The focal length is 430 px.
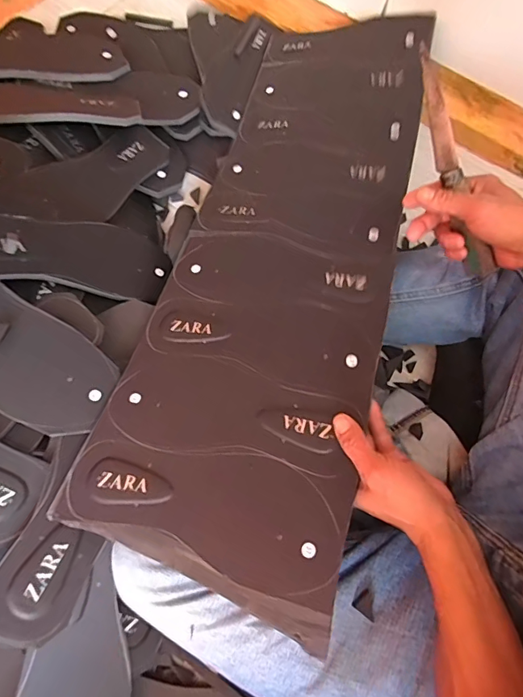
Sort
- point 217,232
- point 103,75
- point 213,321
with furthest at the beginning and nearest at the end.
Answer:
point 103,75, point 217,232, point 213,321

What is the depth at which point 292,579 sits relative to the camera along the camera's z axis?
339 millimetres

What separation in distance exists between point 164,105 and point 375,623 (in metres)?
0.708

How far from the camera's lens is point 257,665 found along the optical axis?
373mm

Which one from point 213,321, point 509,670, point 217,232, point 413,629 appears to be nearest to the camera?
point 509,670

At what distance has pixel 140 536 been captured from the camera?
377 millimetres

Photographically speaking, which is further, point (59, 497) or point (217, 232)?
point (217, 232)

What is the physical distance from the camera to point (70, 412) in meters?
0.433

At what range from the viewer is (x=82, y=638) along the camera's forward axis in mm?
446

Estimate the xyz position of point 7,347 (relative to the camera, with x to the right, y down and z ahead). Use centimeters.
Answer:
(-24.3, -0.1, 42.2)

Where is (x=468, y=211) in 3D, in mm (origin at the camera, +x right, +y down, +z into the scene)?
(188, -124, 383)

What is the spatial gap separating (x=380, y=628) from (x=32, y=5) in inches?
41.89

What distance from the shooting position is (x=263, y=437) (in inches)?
15.87

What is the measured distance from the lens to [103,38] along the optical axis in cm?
68.8

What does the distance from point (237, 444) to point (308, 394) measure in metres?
0.081

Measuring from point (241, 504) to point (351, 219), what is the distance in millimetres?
346

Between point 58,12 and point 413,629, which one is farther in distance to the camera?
point 58,12

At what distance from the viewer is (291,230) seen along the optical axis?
51.9 cm

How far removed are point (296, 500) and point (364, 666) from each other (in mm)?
148

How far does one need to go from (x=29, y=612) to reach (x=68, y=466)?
0.116 meters

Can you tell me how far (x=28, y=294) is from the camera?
0.464m

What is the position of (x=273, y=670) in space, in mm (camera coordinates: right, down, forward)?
(11, 269, 372)

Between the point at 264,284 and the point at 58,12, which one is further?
the point at 58,12
